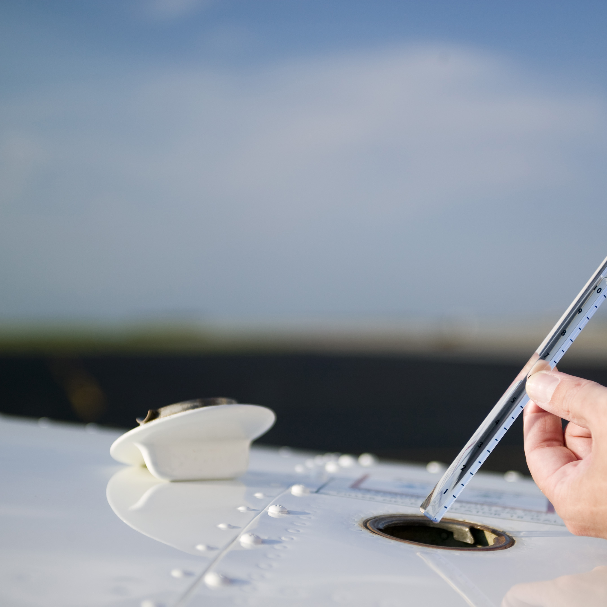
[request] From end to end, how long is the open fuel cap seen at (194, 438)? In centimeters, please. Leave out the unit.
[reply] 8.9
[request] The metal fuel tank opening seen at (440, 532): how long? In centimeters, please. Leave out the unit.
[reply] 7.8
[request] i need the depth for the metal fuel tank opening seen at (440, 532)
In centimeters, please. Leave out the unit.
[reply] 47.3
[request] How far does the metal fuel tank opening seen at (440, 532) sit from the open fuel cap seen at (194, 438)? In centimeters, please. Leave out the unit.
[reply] 13.8
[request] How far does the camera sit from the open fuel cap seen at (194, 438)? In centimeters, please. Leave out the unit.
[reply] 48.0
